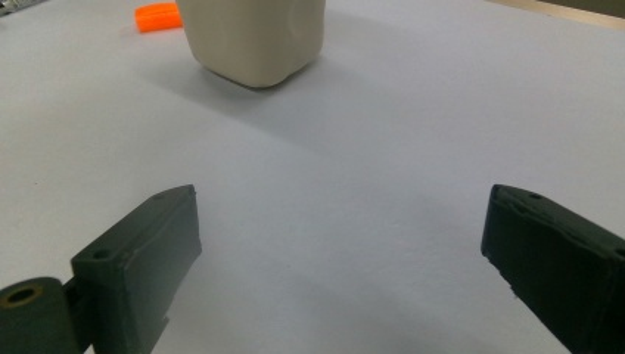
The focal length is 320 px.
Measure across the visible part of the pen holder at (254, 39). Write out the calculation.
Real span ≈ 9.3 cm
Edge pixels: (190, 44), (322, 44)
Span in pixels = 322 − 190 = 132 px
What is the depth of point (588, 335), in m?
0.064
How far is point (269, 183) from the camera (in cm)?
17.1
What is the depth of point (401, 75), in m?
0.242
